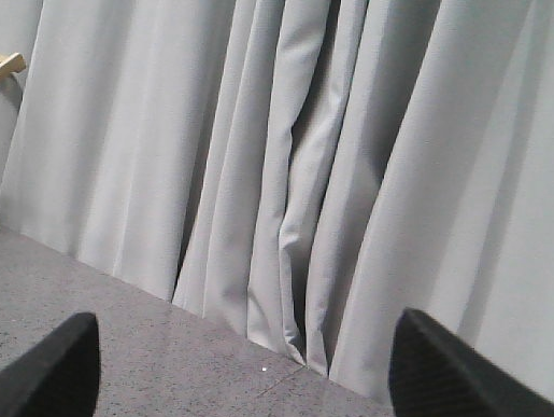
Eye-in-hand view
camera to point <255, 364> distance pls
Report lengths in m.
=> 0.574
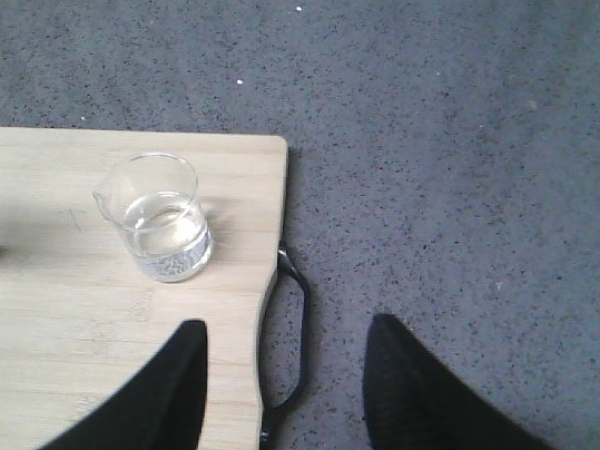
camera to point <13, 434> distance pls
Report lengths in m.
=> 0.262
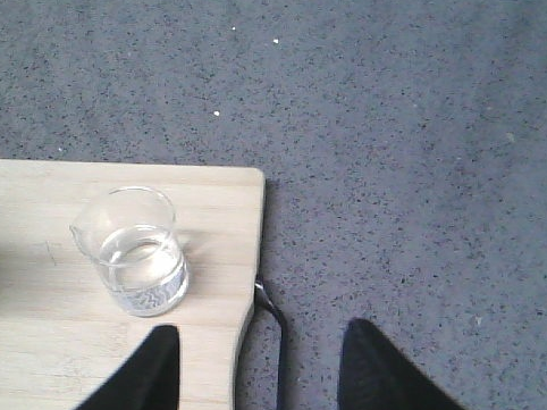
camera to point <375, 209> distance pls
Report lengths in m.
=> 0.372
